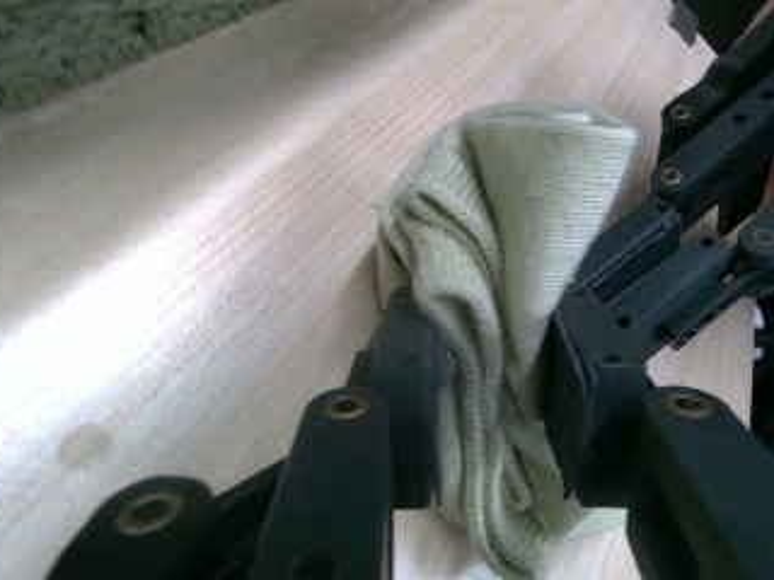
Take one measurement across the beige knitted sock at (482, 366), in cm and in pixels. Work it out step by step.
Actual size ~ 7.2 cm
Edge pixels: (462, 524), (517, 104)
Size in pixels = sqrt((517 - 462)**2 + (524 - 104)**2) = 424 px
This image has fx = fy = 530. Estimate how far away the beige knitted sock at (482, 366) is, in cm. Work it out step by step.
Distance from the camera = focal length * actual size / size in pixels = 530 * 7.2 / 424 = 9.0 cm
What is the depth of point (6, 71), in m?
0.079
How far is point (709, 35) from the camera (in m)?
0.346
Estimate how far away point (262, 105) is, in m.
0.119
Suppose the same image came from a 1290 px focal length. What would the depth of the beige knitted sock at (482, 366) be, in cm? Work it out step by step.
Distance from the camera = focal length * actual size / size in pixels = 1290 * 7.2 / 424 = 21.9 cm
